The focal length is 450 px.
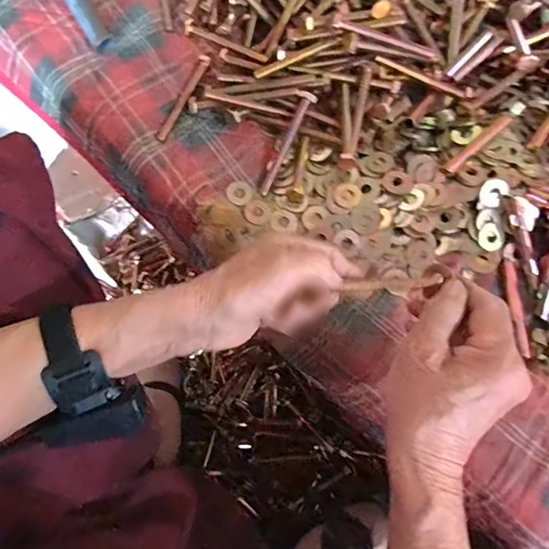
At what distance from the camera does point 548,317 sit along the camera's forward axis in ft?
1.380

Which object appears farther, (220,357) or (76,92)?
(220,357)

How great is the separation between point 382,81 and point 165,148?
0.216 meters

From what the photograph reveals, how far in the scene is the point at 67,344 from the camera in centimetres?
26.8

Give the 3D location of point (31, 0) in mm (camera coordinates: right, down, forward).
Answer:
(-257, -290, 438)

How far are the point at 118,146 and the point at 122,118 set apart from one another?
2.8cm

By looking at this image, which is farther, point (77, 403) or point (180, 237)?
point (180, 237)

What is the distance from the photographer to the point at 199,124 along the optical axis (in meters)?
0.437

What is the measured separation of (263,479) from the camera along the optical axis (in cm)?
66.6

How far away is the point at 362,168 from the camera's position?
1.430 ft

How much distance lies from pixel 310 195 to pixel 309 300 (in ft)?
0.468

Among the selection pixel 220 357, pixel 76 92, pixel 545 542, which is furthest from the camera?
pixel 220 357

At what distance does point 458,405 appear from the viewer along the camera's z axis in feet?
0.921

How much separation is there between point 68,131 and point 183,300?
291mm

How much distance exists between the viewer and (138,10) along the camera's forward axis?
46.1cm

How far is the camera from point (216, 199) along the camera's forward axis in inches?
16.20

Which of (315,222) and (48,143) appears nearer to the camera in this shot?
(315,222)

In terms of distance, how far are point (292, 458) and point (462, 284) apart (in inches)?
18.37

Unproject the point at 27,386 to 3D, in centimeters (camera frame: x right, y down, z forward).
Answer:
(-15.0, 6.8, 26.0)

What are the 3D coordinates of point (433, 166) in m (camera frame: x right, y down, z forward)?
(0.140, -0.098, 0.422)

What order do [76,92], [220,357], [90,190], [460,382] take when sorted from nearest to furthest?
[460,382], [76,92], [220,357], [90,190]

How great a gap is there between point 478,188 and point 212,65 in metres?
0.282

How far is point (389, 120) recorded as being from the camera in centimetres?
44.4
